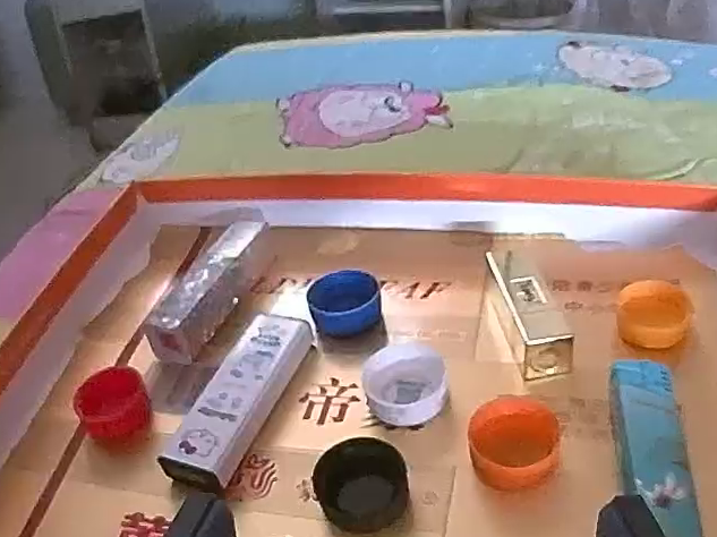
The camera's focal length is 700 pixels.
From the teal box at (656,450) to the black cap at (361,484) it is 4 inches.
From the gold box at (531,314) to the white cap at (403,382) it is 2 inches.
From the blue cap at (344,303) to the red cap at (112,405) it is 4 inches.
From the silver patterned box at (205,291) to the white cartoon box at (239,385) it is 2 inches.
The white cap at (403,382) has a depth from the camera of 10 inches.
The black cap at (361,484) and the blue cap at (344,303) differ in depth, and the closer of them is the black cap.
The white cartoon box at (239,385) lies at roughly 10 inches from the camera.
